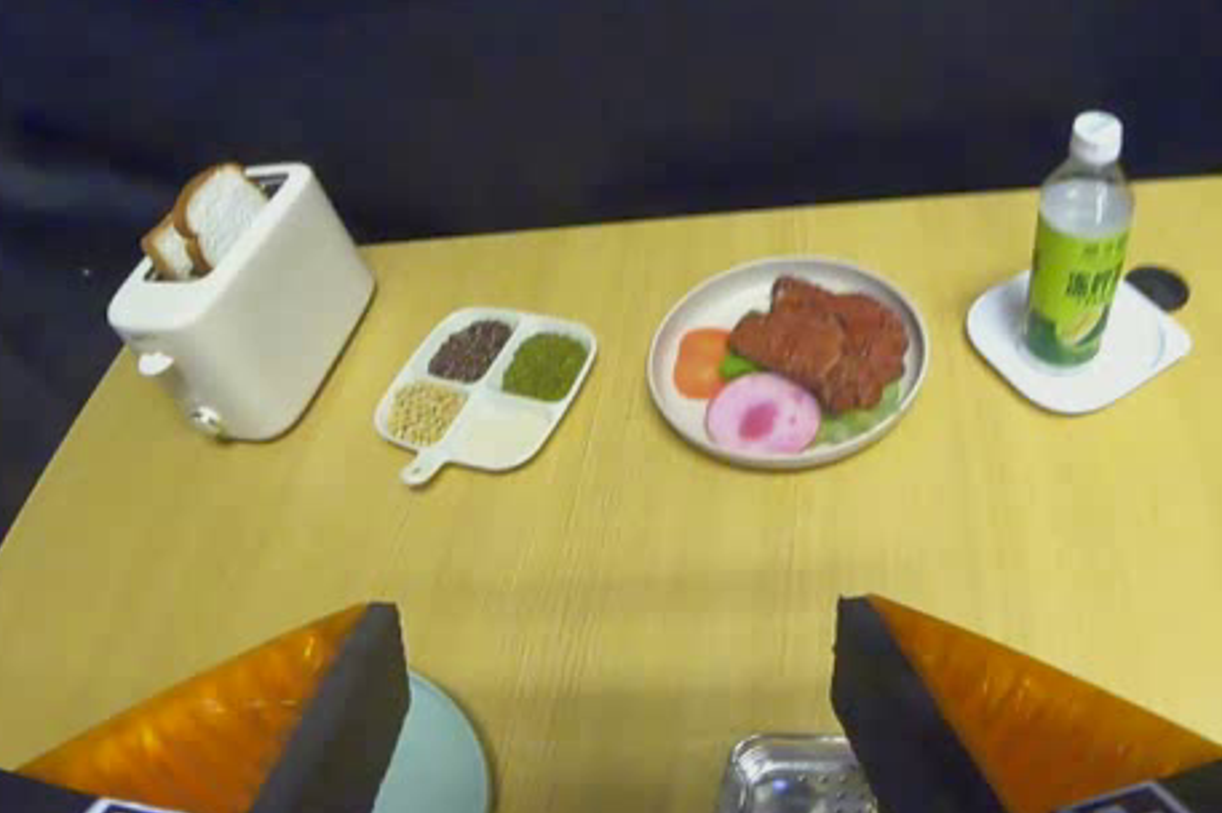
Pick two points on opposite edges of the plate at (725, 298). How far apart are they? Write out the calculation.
True span: about 20.8 cm
Edge pixels: (651, 363), (926, 363)
Apparent span = 926 - 651 = 275 px
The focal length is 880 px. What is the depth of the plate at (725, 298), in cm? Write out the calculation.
Distance from the camera = focal length * true span / apparent span = 880 * 20.8 / 275 = 66.6 cm
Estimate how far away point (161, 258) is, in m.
0.671
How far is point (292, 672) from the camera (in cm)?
11.2
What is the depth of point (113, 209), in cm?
100.0
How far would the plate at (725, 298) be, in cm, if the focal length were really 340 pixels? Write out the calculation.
Distance from the camera = focal length * true span / apparent span = 340 * 20.8 / 275 = 25.7 cm
